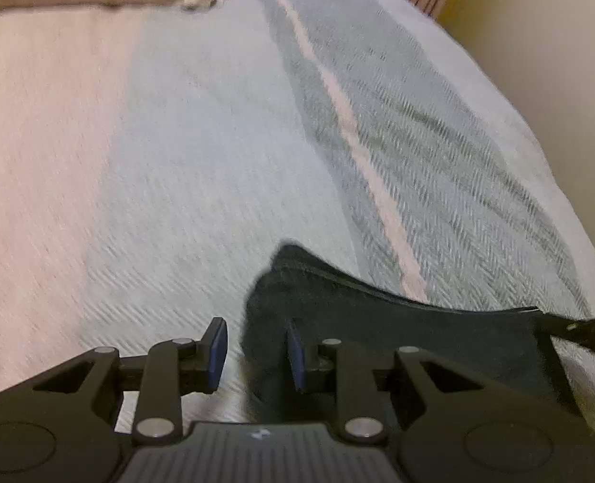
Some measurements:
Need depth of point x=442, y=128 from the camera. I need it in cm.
Approximately 47.4 centimetres

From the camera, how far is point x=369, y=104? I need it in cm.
Approximately 44.4 centimetres

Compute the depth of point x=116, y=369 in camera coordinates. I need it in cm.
Approximately 8.3 centimetres

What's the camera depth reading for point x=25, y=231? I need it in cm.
Approximately 21.1 centimetres

